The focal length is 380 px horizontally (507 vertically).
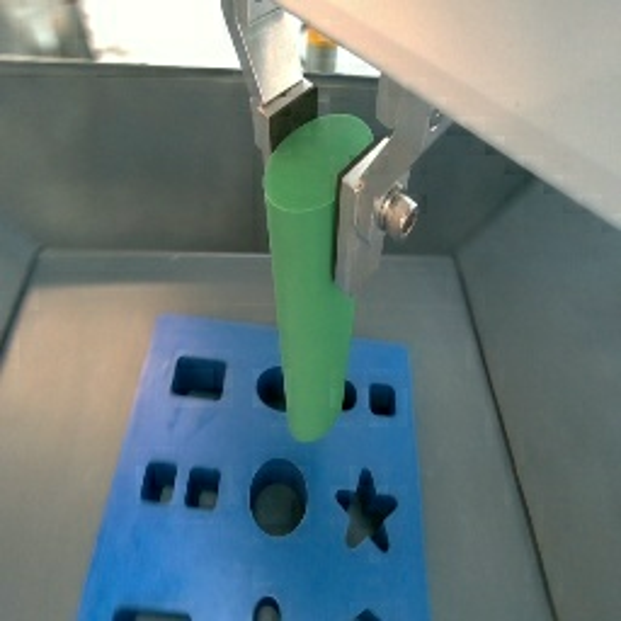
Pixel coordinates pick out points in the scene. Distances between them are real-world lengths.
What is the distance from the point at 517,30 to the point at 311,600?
26.4 centimetres

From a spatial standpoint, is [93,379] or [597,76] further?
[93,379]

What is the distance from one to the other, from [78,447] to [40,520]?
0.05 metres

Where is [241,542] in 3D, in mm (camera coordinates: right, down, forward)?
(-44, 122, 264)

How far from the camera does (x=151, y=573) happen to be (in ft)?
0.82

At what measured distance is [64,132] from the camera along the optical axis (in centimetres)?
36.0

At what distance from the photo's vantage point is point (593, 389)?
12.70 inches

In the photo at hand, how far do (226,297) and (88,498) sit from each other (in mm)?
190

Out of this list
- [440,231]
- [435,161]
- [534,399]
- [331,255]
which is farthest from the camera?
[440,231]

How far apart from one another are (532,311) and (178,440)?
347 mm

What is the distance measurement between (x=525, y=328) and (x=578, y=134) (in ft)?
1.21

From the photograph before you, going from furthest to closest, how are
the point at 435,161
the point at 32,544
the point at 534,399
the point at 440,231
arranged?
the point at 440,231
the point at 435,161
the point at 534,399
the point at 32,544

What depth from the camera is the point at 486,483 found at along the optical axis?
34.6cm

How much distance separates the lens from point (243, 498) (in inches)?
10.90

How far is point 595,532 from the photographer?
0.969ft

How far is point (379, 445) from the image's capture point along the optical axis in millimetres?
303

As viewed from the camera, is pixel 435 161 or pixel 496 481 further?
pixel 435 161

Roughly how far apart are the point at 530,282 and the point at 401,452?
20.8 centimetres

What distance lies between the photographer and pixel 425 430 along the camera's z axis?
1.196ft

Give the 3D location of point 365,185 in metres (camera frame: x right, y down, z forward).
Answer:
(0.018, -0.028, 0.113)

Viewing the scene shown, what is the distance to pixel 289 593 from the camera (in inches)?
9.94

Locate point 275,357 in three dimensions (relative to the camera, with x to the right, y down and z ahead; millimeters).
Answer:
(-25, 31, 331)

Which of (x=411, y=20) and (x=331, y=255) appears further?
(x=331, y=255)
